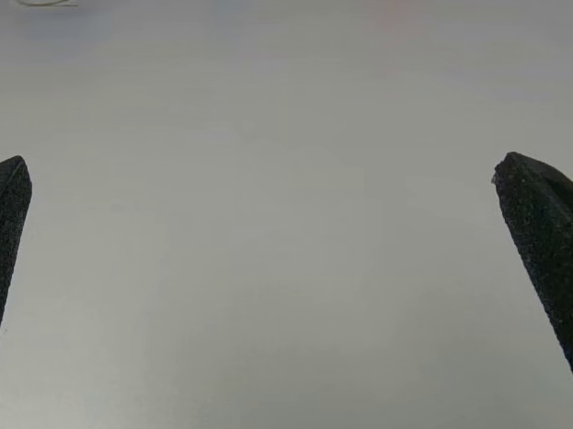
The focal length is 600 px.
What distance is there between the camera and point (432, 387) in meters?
0.240

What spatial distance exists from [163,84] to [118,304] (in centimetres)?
18.4

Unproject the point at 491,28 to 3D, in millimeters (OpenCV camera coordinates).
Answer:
(155, -143, 466)

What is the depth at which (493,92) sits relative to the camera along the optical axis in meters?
0.401

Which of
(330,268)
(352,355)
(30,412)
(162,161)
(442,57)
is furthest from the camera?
(442,57)

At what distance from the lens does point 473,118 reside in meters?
0.376

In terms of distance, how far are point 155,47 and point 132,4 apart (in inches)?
3.27

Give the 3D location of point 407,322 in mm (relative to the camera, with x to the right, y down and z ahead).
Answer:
(51, 46, 261)

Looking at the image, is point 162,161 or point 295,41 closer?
point 162,161

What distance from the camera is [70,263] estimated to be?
0.275 m

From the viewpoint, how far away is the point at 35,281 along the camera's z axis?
0.266 metres

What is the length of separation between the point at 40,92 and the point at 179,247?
17.7cm

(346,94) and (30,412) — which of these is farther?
(346,94)

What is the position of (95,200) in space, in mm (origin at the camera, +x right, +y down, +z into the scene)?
(-102, -7, 307)

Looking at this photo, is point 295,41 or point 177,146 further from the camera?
point 295,41

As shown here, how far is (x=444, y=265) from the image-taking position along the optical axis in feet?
0.939

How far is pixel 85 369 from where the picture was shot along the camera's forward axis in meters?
0.235

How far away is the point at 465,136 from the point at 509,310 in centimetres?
12.9

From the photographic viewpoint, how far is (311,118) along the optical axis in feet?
1.211

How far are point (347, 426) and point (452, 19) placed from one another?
0.359 metres

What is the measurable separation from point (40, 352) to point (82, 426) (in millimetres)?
41

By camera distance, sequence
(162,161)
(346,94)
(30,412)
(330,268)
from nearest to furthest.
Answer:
1. (30,412)
2. (330,268)
3. (162,161)
4. (346,94)

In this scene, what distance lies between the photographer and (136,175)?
0.322 metres
